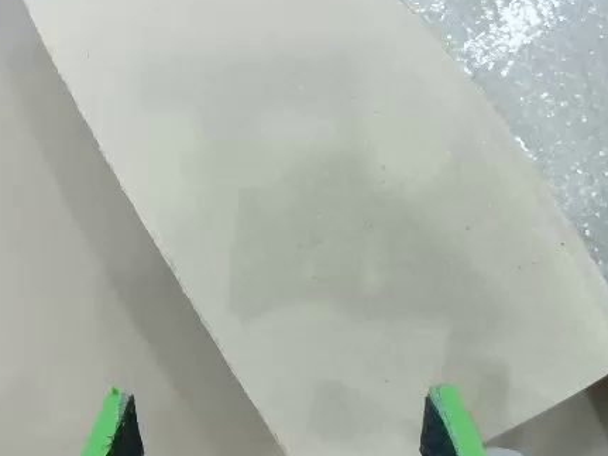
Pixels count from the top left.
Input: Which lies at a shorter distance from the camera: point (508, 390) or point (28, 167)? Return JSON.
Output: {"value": "point (508, 390)"}
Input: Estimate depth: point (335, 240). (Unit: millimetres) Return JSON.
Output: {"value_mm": 173}
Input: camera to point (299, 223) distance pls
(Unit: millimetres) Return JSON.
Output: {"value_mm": 178}
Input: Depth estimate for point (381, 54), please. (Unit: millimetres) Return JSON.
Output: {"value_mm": 162}
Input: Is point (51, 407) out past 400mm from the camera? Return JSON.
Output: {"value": false}
